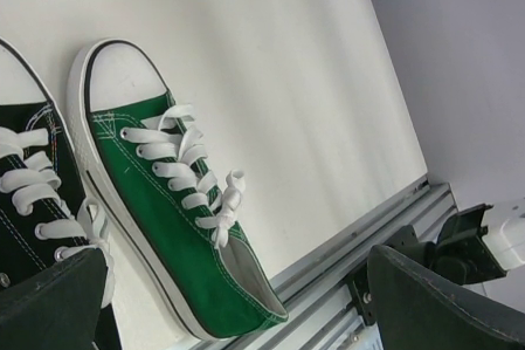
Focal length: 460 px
If this photo were rotated a quarter turn clockwise, which part would the green shoe end up in, top or bottom?
Top

If the goal is to get the green shoe nearer the photo's vertical midline, should I tap its right or left side?
Left

